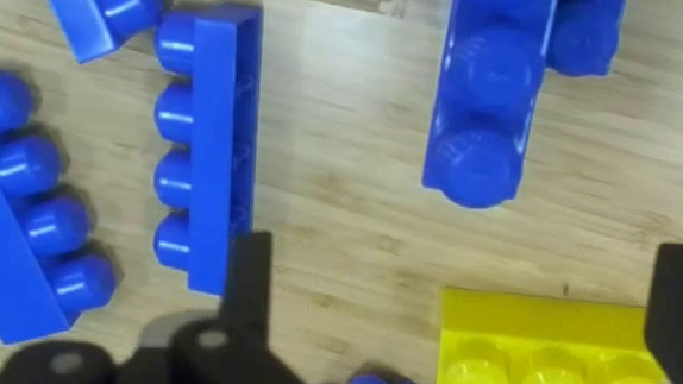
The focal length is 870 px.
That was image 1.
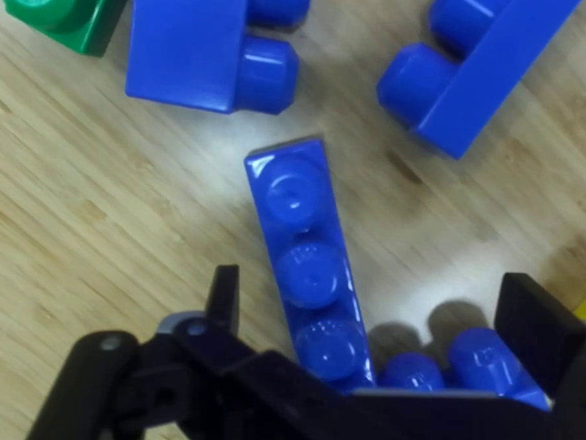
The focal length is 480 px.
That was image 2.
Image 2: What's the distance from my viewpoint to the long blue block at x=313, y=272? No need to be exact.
172 mm.
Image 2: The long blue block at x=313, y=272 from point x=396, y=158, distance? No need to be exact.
64 mm.
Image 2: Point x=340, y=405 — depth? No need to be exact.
82 mm.
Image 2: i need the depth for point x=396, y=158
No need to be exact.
201 mm.
